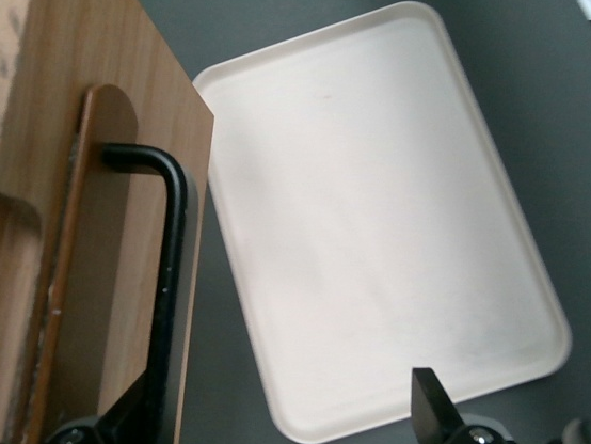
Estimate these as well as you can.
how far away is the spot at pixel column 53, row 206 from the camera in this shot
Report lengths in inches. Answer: Depth: 5.1 in.
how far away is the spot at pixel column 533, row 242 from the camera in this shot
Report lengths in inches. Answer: Depth: 14.8 in.
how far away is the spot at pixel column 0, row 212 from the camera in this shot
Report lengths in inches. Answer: Depth: 4.6 in.
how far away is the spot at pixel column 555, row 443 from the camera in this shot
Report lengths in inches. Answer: Depth: 3.5 in.
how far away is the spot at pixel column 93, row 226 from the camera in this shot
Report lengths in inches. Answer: Depth: 5.6 in.
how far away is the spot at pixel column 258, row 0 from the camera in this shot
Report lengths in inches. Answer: Depth: 18.2 in.
